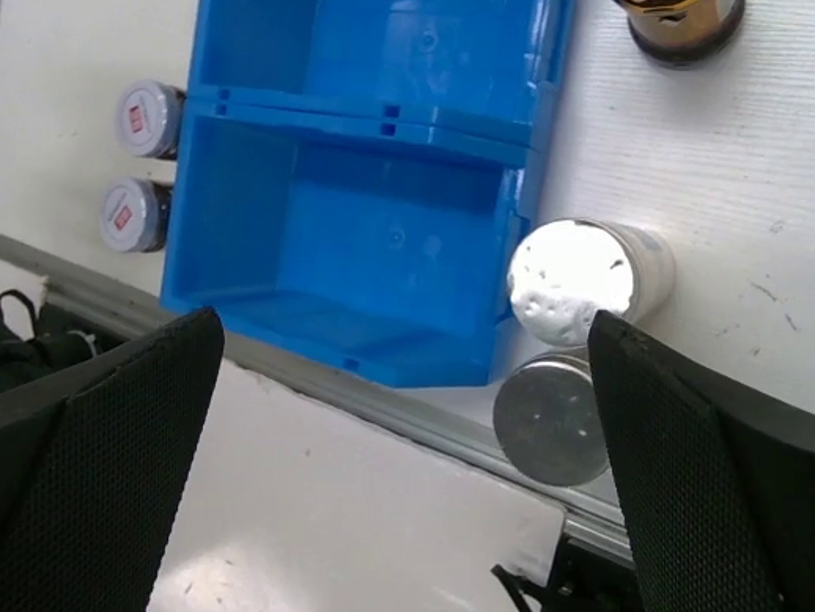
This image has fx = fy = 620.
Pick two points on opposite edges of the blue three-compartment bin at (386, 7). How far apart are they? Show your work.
Physical span ≈ 24.9 cm
Edges: (190, 86), (550, 134)
Apparent span = √((550 - 190)² + (134 - 86)²) = 363 px
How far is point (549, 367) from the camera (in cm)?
27.3
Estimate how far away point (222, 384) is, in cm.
56.4
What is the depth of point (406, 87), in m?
0.47
